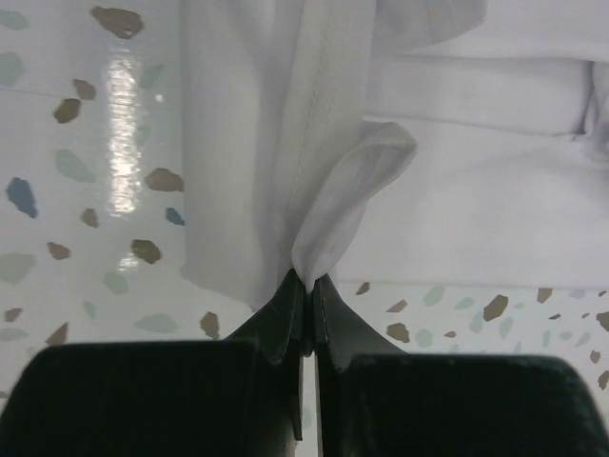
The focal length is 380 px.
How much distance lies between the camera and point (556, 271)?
10.05 inches

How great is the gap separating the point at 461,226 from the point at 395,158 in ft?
0.341

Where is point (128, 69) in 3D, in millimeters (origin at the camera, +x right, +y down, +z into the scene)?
(-84, -75, 169)

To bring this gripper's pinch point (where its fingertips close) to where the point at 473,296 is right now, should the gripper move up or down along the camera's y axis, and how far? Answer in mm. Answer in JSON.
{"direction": "down", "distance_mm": 24}

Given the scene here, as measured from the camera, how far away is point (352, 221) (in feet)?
0.493

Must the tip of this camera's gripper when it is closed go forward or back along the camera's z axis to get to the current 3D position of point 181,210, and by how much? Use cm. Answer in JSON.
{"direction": "forward", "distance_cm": 4.5}

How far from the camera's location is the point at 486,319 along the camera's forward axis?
0.845 feet

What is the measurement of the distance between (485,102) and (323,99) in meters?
0.122

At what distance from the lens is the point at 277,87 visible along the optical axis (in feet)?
0.549

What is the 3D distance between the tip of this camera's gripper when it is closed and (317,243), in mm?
16

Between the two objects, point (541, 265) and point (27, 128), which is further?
point (541, 265)

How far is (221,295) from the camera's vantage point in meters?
0.214

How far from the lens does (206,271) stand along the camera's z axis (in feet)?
0.671

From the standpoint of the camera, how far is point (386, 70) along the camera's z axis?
7.52 inches

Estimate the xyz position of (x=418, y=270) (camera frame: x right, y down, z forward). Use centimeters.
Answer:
(6.6, 2.3, 23.4)

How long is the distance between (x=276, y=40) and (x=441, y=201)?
12.7 cm

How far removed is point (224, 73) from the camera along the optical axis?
170 mm

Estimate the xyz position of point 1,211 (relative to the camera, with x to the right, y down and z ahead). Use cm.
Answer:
(-15.0, -1.1, 17.8)

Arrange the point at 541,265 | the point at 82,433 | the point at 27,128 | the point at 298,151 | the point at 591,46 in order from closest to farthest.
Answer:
the point at 82,433 < the point at 298,151 < the point at 27,128 < the point at 591,46 < the point at 541,265

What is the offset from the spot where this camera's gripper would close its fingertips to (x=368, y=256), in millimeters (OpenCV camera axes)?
(35, -5, 75)

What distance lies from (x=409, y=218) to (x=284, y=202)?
107 millimetres

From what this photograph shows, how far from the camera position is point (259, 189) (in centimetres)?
18.5

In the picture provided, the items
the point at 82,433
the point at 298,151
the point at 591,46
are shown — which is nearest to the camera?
the point at 82,433

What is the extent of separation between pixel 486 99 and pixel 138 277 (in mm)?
215

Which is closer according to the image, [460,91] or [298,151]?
[298,151]

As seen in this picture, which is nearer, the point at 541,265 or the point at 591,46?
the point at 591,46

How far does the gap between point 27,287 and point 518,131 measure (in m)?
0.283
